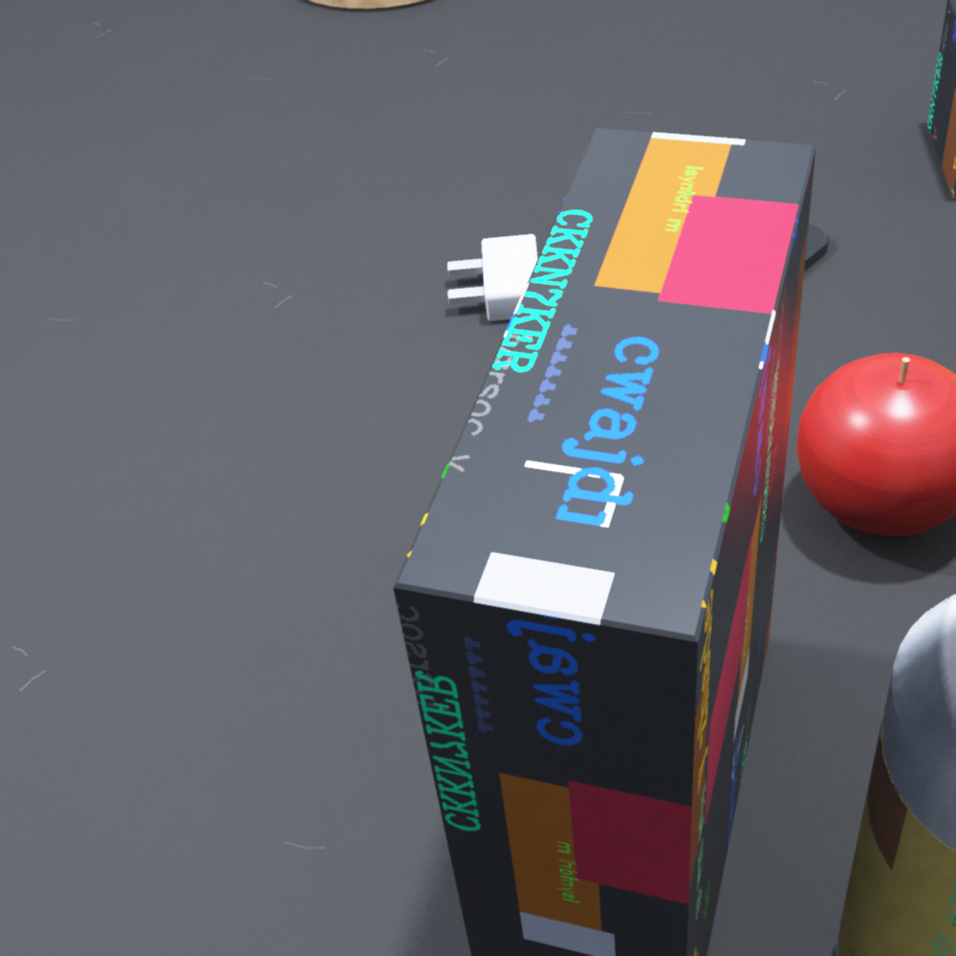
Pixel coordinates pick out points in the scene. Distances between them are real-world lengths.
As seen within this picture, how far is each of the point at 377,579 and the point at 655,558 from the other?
291 mm

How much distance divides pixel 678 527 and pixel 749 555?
80mm

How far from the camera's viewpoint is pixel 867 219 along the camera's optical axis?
675mm

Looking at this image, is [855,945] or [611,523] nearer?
[611,523]

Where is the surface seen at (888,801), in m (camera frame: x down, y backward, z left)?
(0.077, -0.325, -0.097)

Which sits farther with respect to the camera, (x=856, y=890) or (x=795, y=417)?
(x=795, y=417)

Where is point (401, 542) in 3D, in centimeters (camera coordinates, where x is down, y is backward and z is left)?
(2.6, -55.3, 3.1)

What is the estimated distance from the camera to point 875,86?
760 millimetres

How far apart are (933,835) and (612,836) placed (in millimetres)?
73

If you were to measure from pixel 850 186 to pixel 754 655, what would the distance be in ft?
1.15

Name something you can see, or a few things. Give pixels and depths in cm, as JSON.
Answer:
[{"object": "charger", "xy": [499, 274], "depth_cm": 64.2}]

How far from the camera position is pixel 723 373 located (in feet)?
0.97

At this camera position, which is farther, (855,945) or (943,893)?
(855,945)

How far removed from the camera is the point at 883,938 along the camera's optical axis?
355 millimetres

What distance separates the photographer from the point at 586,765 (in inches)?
11.32

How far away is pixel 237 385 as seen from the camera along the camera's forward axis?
63.1 centimetres

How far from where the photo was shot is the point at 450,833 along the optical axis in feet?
1.07

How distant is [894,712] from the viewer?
310 millimetres
